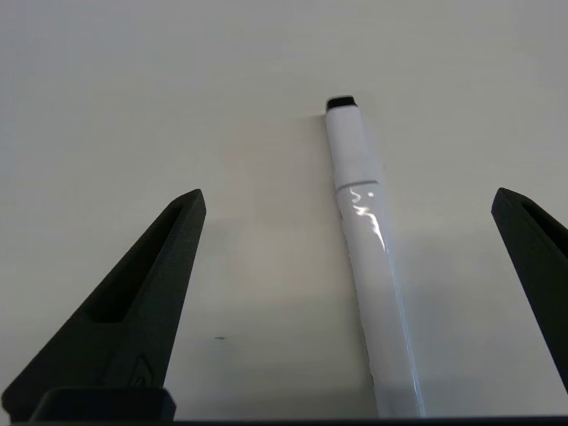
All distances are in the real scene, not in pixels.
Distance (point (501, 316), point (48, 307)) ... 0.174 meters
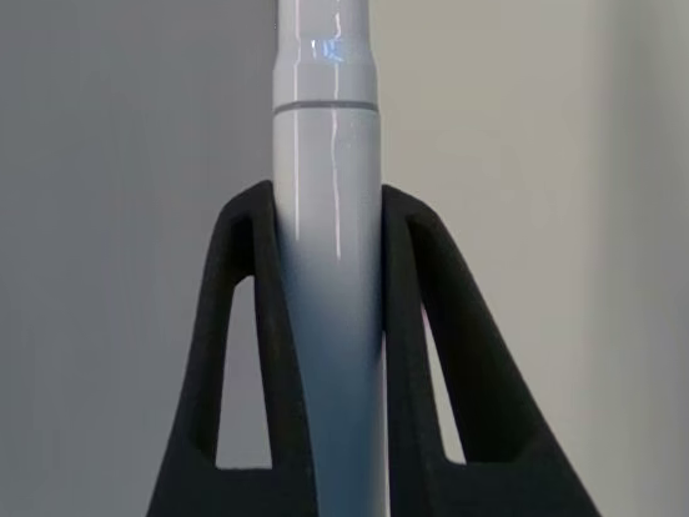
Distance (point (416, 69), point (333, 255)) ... 0.167 meters
